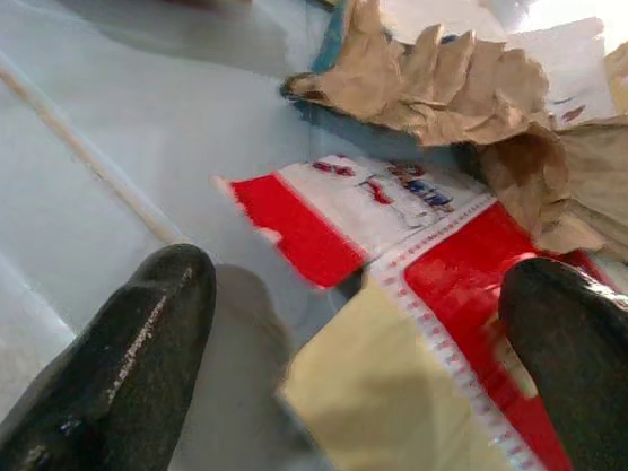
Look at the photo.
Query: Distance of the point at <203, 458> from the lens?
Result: Around 8.9 cm.
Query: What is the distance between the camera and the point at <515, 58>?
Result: Around 16.9 cm.
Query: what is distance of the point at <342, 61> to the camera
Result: That's 13.6 cm.
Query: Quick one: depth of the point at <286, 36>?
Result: The point at <286, 36> sits about 16.6 cm away.
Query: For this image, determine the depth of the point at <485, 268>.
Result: Its depth is about 11.9 cm.
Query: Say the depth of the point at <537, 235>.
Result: Roughly 14.3 cm from the viewpoint.
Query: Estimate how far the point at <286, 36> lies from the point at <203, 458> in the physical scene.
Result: Close to 13.9 cm.
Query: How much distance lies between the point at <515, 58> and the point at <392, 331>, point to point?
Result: Best guess: 12.6 cm.
